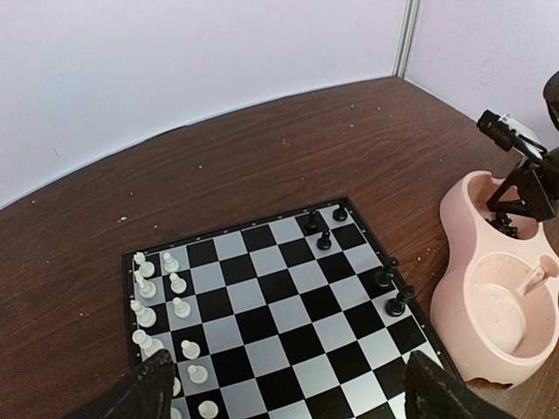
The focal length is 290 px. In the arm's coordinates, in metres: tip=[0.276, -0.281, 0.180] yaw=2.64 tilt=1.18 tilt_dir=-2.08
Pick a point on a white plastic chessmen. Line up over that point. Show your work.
White plastic chessmen: pixel (146, 318)
Where the gripper would land: (285, 412)
Error right in the picture ≈ -0.132 m
Error up in the picture ≈ 0.072 m
Picture right, in the arm's axes = (cos(yaw), sin(yaw)) = (cos(2.64), sin(2.64)) = (-0.877, 0.481)
Picture up, in the arm's axes = (-sin(yaw), cos(yaw)) = (-0.481, -0.877)
Move = error right × picture right + error up × picture up = -0.132 × (-0.877, 0.481) + 0.072 × (-0.481, -0.877) = (0.081, -0.127) m
Target = tip + move = (0.276, -0.281) + (0.081, -0.127) = (0.357, -0.408) m
Length of the move = √(0.081² + (-0.127)²) = 0.151 m
Lined up to begin with (within 0.02 m)? 0.151 ≥ 0.02, so no
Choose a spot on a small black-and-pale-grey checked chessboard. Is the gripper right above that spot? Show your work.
Small black-and-pale-grey checked chessboard: pixel (292, 327)
Where the gripper would land: (285, 412)
Error right in the picture ≈ 0.004 m
Error up in the picture ≈ 0.078 m
Picture right, in the arm's axes = (cos(yaw), sin(yaw)) = (cos(2.64), sin(2.64)) = (-0.877, 0.481)
Picture up, in the arm's axes = (-sin(yaw), cos(yaw)) = (-0.481, -0.877)
Move = error right × picture right + error up × picture up = 0.004 × (-0.877, 0.481) + 0.078 × (-0.481, -0.877) = (-0.041, -0.066) m
Target = tip + move = (0.276, -0.281) + (-0.041, -0.066) = (0.235, -0.347) m
Length of the move = √((-0.041)² + (-0.066)²) = 0.078 m
Lined up (within 0.02 m)? 0.078 ≥ 0.02, so no
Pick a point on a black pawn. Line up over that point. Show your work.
Black pawn: pixel (396, 305)
Where the gripper would land: (285, 412)
Error right in the picture ≈ 0.104 m
Error up in the picture ≈ 0.093 m
Picture right, in the arm's axes = (cos(yaw), sin(yaw)) = (cos(2.64), sin(2.64)) = (-0.877, 0.481)
Picture up, in the arm's axes = (-sin(yaw), cos(yaw)) = (-0.481, -0.877)
Move = error right × picture right + error up × picture up = 0.104 × (-0.877, 0.481) + 0.093 × (-0.481, -0.877) = (-0.136, -0.032) m
Target = tip + move = (0.276, -0.281) + (-0.136, -0.032) = (0.140, -0.313) m
Length of the move = √((-0.136)² + (-0.032)²) = 0.140 m
Lined up to begin with (within 0.02 m)? 0.140 ≥ 0.02, so no
